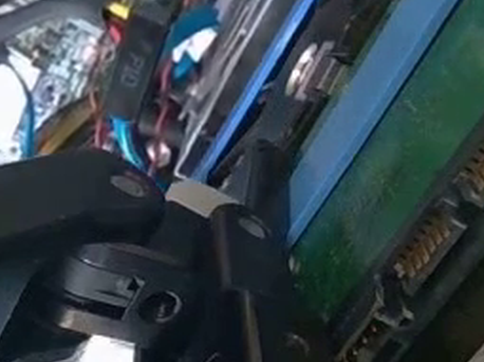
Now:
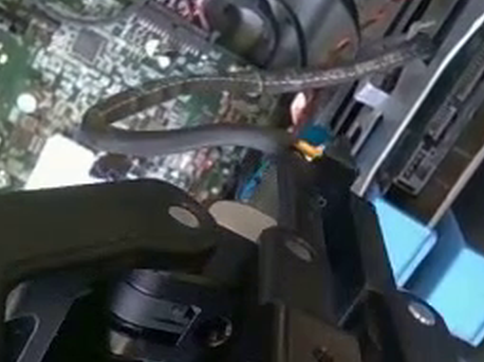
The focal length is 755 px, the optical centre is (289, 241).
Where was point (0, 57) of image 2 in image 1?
out of view
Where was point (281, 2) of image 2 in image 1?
out of view
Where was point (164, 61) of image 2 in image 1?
out of view
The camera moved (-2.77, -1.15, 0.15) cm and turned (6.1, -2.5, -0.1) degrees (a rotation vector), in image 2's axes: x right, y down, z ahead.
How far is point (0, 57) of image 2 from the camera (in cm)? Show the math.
Same point in image 1: out of view, so can't triangulate
Depth ≈ 33.4 cm
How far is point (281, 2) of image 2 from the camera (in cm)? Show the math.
Same point in image 1: out of view, so can't triangulate
Depth ≈ 32.7 cm
